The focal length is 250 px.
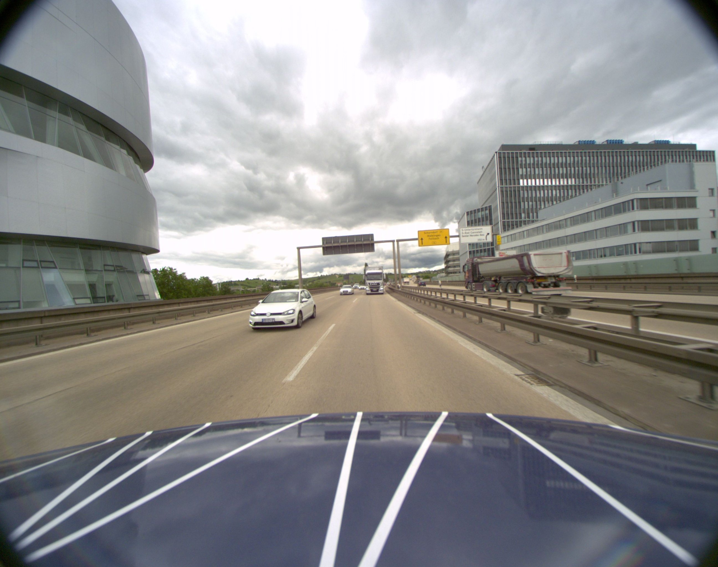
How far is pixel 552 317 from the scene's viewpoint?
8.40 meters

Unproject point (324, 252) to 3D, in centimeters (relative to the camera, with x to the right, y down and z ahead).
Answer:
(-551, -516, 3900)

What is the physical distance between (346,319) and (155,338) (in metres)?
7.27

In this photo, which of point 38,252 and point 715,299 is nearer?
point 715,299

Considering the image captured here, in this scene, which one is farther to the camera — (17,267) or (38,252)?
(38,252)

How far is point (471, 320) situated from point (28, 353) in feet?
45.1

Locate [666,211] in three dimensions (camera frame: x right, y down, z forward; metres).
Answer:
(51.40, -12.59, 42.37)

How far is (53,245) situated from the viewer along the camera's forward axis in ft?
79.2

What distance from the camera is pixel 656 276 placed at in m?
16.5

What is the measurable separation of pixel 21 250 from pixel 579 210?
264 feet

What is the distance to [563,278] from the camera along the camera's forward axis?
14492 mm

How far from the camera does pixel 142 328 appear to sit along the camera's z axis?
11.1m

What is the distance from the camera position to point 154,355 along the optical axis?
22.1 ft

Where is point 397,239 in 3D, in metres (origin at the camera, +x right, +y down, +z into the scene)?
(5.58, -7.04, 37.49)

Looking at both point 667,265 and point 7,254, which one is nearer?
point 667,265

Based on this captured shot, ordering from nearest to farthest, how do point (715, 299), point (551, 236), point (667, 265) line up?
point (715, 299) → point (667, 265) → point (551, 236)

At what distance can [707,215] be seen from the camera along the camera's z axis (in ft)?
143

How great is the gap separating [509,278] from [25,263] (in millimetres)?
40497

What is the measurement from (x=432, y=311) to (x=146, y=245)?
3815cm

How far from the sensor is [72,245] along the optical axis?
1002 inches

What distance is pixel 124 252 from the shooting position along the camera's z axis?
102 ft

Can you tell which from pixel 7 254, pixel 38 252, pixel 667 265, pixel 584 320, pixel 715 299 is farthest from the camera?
pixel 38 252

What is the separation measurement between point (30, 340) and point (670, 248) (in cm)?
7180
